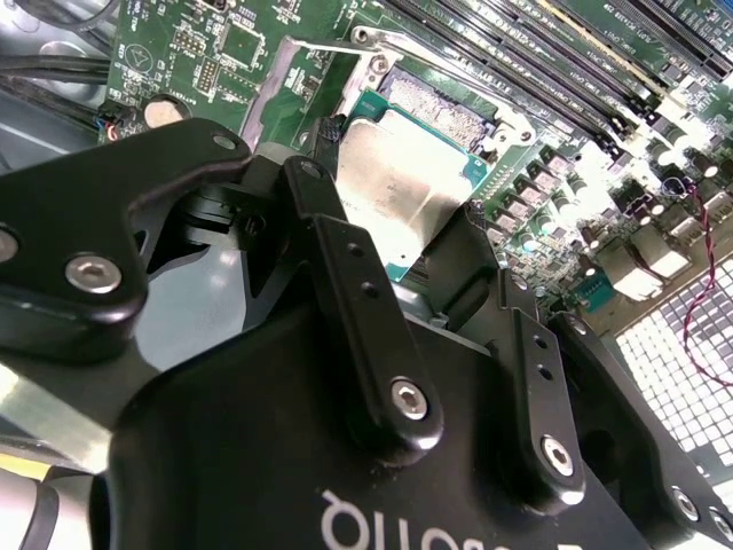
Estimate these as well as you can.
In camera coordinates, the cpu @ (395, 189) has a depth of 15.1 centimetres.
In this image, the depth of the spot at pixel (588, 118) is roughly 21.6 centimetres.
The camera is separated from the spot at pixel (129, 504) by 5.4 centimetres.
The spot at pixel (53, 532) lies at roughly 27.4 centimetres from the camera.
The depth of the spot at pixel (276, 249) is 11.3 centimetres.
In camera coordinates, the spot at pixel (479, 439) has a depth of 8.1 centimetres.
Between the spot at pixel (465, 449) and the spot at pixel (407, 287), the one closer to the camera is the spot at pixel (465, 449).
